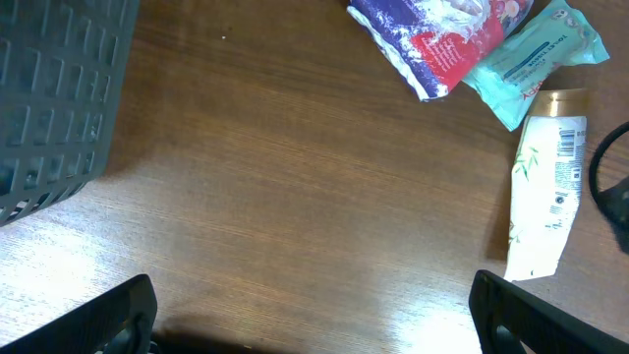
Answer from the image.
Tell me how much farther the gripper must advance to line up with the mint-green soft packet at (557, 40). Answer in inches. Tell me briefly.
About 10.3 inches, forward only.
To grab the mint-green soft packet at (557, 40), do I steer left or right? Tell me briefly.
For the mint-green soft packet at (557, 40), it's right.
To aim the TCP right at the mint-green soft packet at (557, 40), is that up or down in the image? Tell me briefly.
Should be up.
